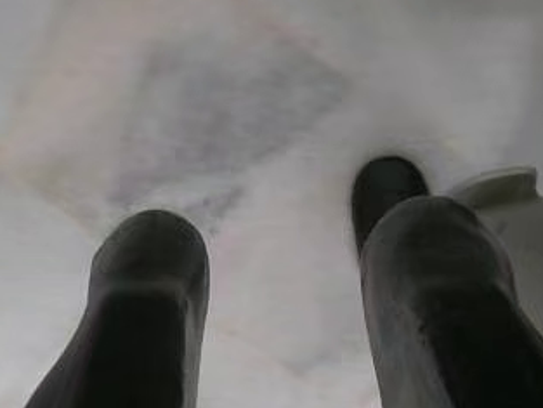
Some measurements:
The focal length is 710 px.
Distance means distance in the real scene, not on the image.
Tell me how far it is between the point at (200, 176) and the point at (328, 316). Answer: 0.163 metres
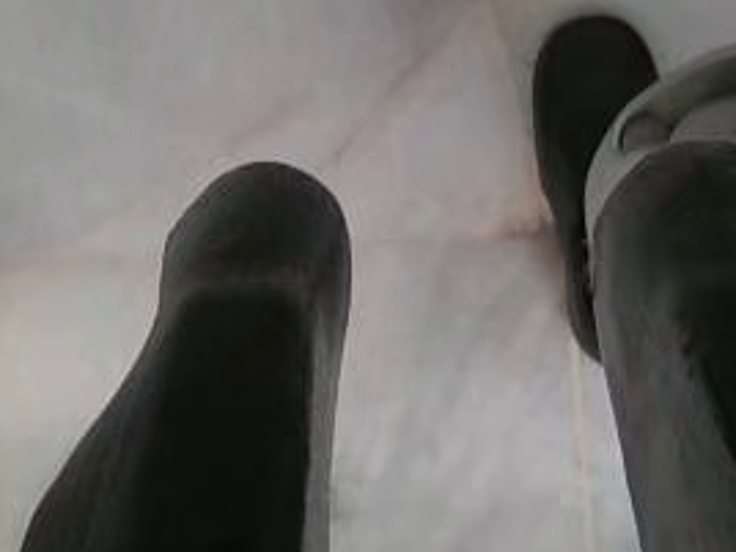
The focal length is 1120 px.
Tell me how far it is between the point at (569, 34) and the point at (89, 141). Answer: 0.263 metres
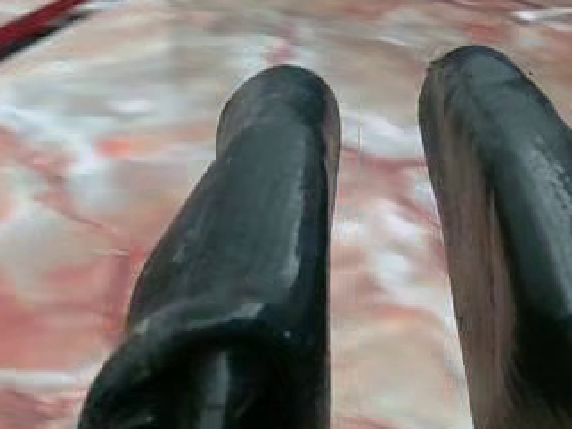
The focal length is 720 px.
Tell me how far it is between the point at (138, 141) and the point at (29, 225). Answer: 0.102 metres
